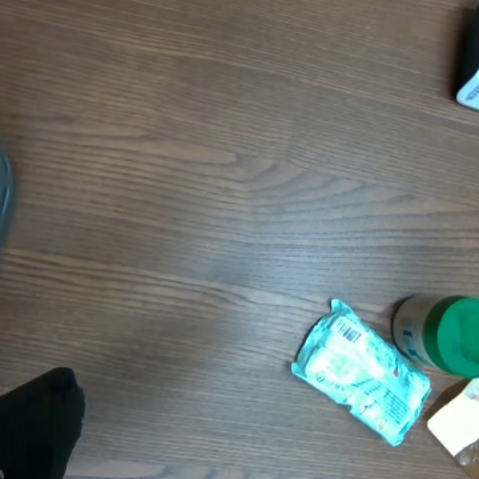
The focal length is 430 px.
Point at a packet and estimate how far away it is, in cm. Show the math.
Location: (351, 365)
Edges: (312, 333), (420, 412)
Apparent span = sqrt((420 - 312)^2 + (412 - 333)^2) = 134 px
True span: about 12.1 cm
Depth = focal length * true span / apparent span = 430 * 12.1 / 134 = 38.8 cm
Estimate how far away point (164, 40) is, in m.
0.410
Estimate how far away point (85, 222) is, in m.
0.378
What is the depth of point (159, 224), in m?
0.391
